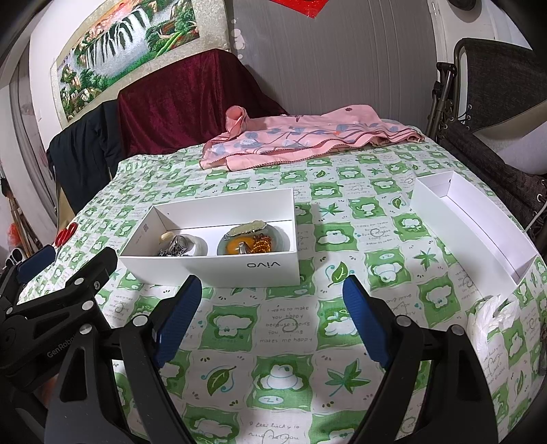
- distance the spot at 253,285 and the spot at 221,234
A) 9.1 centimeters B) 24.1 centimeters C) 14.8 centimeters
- A)
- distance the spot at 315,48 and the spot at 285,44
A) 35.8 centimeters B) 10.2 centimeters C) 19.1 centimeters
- B)
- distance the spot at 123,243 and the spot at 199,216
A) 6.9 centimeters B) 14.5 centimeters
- B)
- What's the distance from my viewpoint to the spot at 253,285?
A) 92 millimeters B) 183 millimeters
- B)
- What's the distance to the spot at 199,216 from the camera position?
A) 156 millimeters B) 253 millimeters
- B)
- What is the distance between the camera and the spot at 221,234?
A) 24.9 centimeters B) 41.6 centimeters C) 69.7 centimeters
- A)
